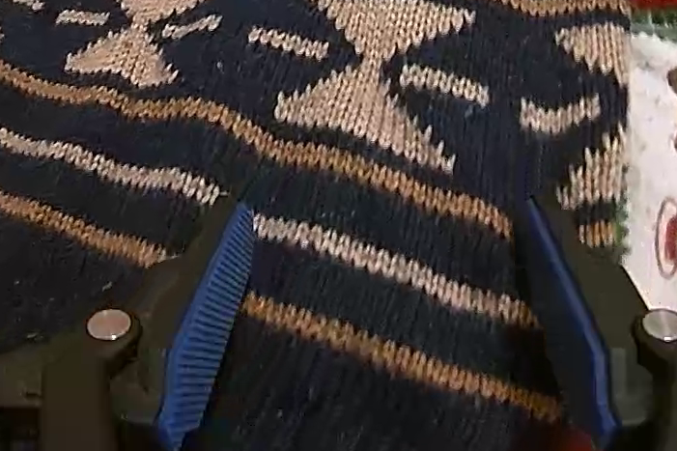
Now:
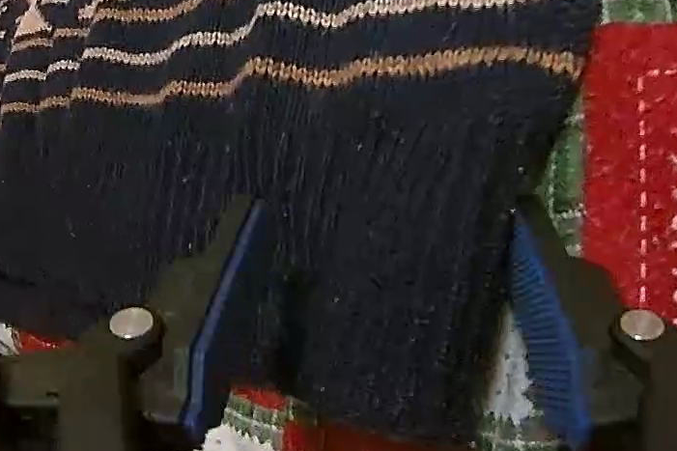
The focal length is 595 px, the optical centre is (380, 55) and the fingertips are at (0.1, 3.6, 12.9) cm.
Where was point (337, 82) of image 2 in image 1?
[260, 319]
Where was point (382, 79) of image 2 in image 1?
[322, 346]
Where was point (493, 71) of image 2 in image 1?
[469, 406]
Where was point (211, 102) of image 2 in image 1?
[79, 254]
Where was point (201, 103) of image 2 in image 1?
[64, 248]
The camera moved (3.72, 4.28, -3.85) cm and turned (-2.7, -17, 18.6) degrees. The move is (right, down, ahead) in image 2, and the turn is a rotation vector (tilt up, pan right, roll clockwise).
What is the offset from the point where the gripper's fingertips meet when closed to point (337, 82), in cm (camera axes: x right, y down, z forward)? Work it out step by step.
Match in image 1: (260, 319)
Lens distortion: too large to triangulate
Depth by eye ≈ 15.2 cm
Right of the camera = (x − centre x) × depth ÷ focal length = (337 − 380) × 15.2 ÷ 595 = -1.1 cm
Down from the camera = (y − centre y) × depth ÷ focal length = (82 − 55) × 15.2 ÷ 595 = 0.7 cm
Offset = (right, down, depth) − fingertips = (-1.1, 0.7, 15.2) − (0.1, 3.6, 12.9) = (-1.2, -2.9, 2.3) cm
Between the fingers? no
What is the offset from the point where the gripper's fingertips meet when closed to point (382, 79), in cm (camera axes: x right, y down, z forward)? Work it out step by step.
Match in image 1: (322, 346)
Lens distortion: too large to triangulate
Depth by eye ≈ 14.5 cm
Right of the camera = (x − centre x) × depth ÷ focal length = (382 − 380) × 14.5 ÷ 595 = 0.0 cm
Down from the camera = (y − centre y) × depth ÷ focal length = (79 − 55) × 14.5 ÷ 595 = 0.6 cm
Offset = (right, down, depth) − fingertips = (0.0, 0.6, 14.5) − (0.1, 3.6, 12.9) = (-0.1, -3.0, 1.6) cm
Between the fingers? no
